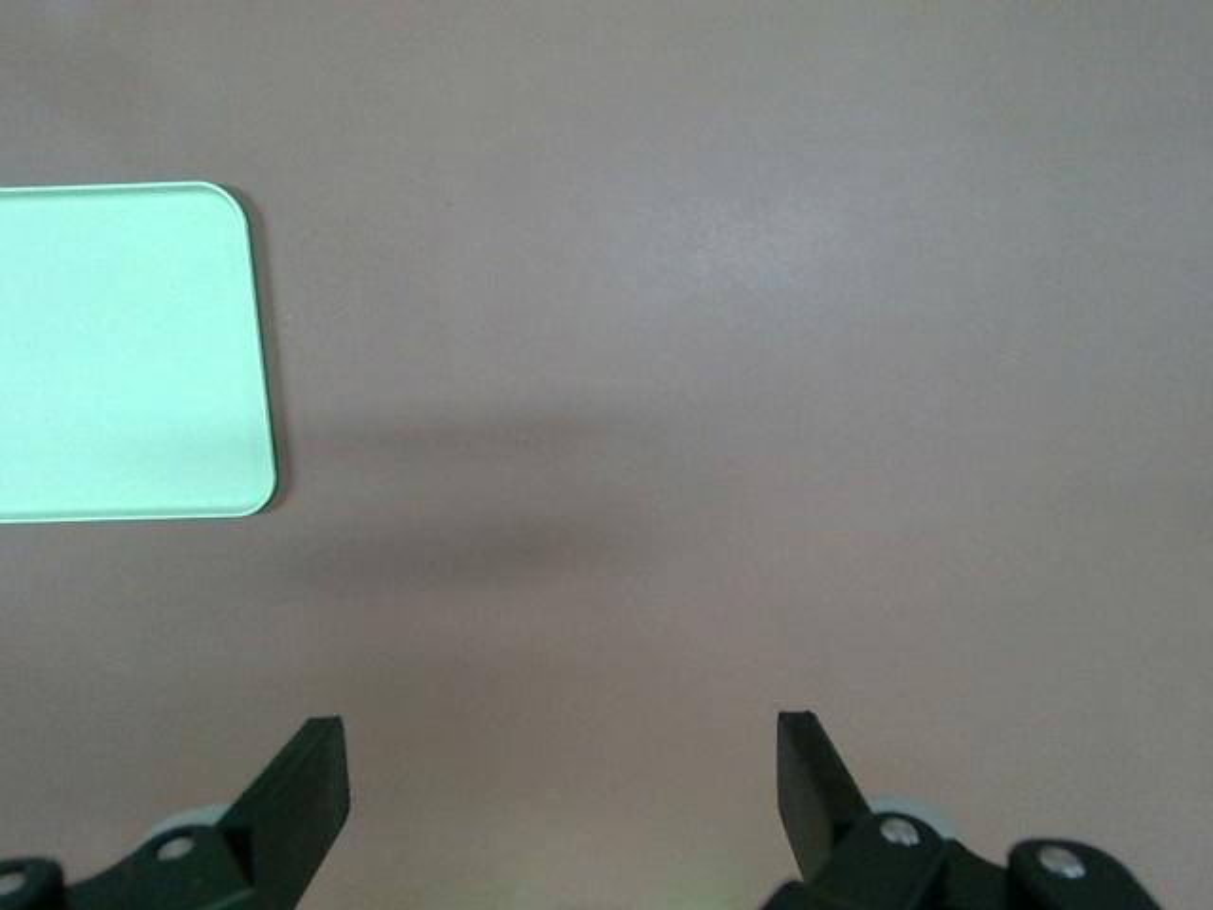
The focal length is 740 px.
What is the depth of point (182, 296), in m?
0.58
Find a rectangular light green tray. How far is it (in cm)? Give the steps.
Position in the image: (133, 370)
Opposite edges: (129, 186), (138, 517)
Size in the image = √((138 - 129)² + (517 - 186)²) = 331 px
Real size ≈ 26.8 cm
Distance = focal length × real size / size in the image = 740 × 26.8 / 331 = 59.9 cm
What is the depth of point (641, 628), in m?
0.63
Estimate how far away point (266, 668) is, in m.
0.64
